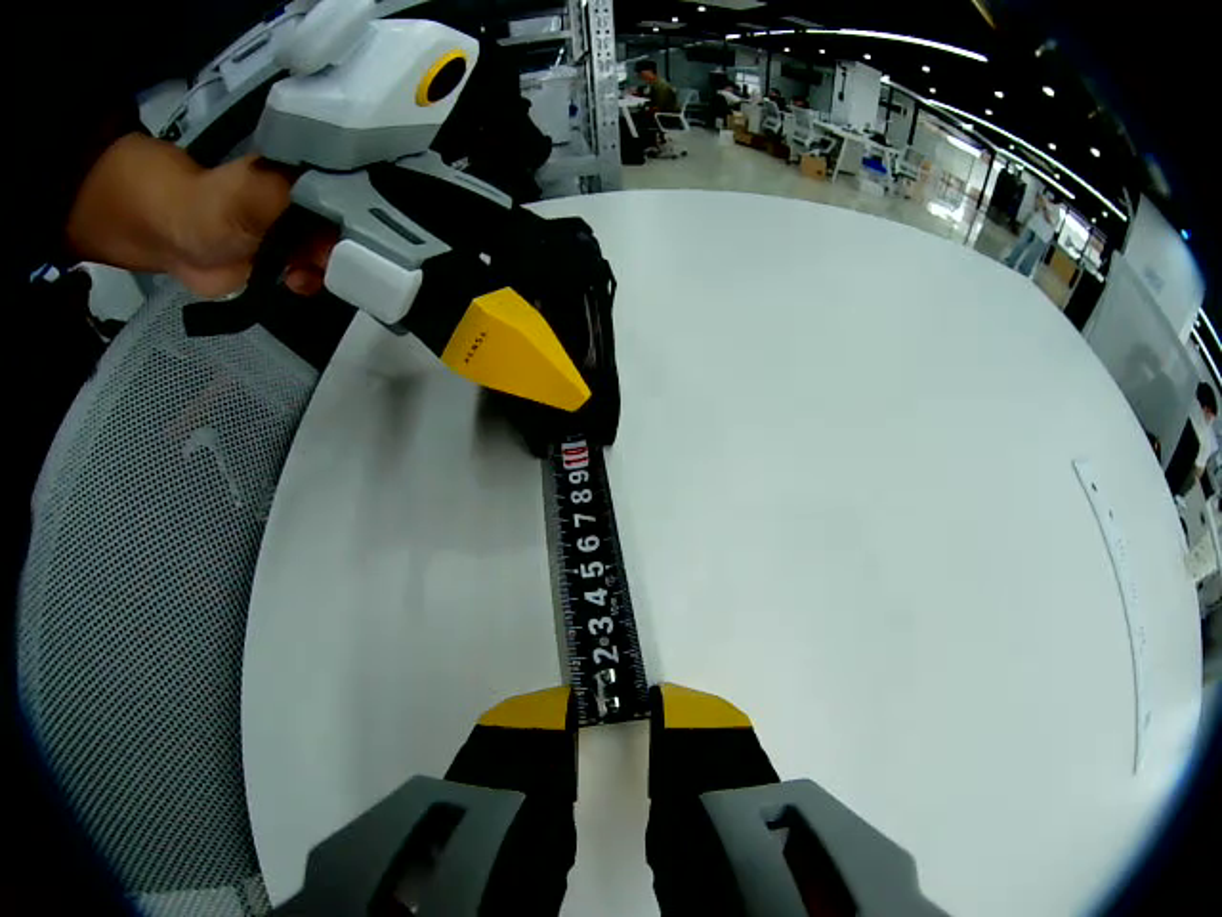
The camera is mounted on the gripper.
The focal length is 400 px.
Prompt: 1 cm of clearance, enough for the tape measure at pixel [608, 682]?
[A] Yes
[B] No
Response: [B] No

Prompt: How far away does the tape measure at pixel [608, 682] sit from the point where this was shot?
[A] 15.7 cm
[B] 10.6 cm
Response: [B] 10.6 cm

